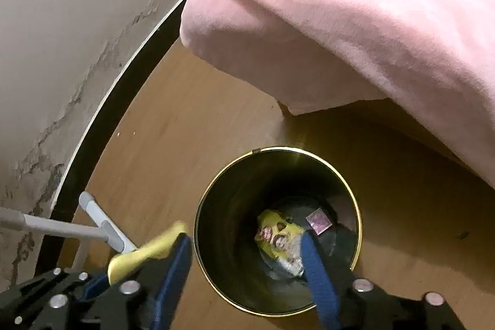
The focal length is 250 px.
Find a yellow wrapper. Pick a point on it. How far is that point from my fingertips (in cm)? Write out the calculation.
Where the fingertips would meet: at (250, 246), depth ≈ 12.9 cm
Yellow wrapper: at (275, 232), depth ≈ 54.4 cm
Ahead = object depth − fingertip depth = 54.4 − 12.9 = 41.5 cm
Right of the fingertips ≈ 5.7 cm
Down from the fingertips ≈ 8.6 cm
Distance = √(ahead² + right² + down²) = √(41.5² + 5.7² + 8.6²) = 42.8 cm
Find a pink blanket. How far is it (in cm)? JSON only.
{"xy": [410, 30], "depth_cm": 15.0}
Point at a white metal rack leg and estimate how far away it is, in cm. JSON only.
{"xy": [97, 220], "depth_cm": 73.8}
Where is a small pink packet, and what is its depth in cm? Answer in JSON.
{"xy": [319, 220], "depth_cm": 53.9}
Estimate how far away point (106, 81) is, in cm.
75.6
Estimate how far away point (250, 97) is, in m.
0.705
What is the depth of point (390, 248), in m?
0.489
